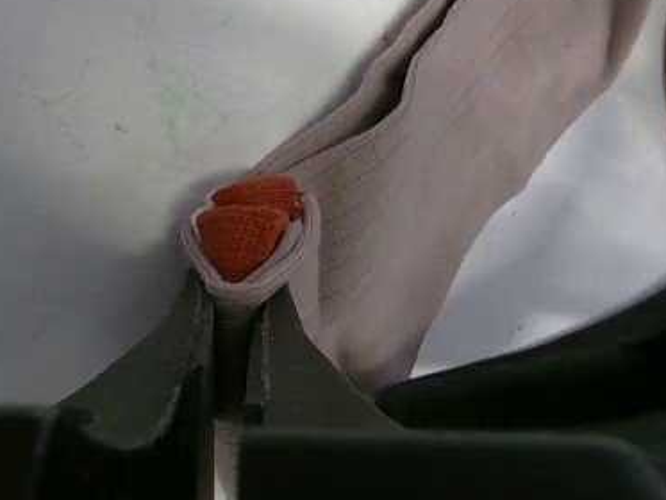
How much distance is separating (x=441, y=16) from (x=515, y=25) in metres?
0.032

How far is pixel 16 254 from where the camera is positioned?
0.128m

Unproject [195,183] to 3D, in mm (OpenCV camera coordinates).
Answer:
(-30, -15, 151)

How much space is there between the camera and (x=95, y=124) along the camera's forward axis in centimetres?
13.1

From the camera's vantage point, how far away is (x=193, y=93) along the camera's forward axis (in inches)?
5.66

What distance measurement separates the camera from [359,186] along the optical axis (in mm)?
180

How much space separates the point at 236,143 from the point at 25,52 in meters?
0.052

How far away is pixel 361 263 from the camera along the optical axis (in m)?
0.189

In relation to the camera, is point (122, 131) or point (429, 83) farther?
point (429, 83)

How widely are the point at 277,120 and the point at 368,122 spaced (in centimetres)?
2.9

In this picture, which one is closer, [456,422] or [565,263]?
[456,422]

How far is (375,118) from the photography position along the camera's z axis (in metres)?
0.182

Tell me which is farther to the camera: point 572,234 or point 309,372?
point 572,234

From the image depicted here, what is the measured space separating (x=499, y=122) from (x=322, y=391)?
0.152 metres

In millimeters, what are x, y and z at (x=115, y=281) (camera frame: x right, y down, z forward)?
(-46, 7, 146)

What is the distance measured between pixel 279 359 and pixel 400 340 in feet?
0.407

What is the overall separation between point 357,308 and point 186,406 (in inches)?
4.62

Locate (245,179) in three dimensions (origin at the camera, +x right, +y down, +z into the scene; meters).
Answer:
(-0.019, -0.015, 0.146)

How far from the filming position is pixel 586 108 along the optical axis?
248mm

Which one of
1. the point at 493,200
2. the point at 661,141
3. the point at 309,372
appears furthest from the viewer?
the point at 661,141

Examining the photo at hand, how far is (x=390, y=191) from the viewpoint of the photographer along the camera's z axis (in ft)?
0.619

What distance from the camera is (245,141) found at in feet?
0.517

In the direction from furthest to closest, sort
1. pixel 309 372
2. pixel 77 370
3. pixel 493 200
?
pixel 493 200 → pixel 77 370 → pixel 309 372
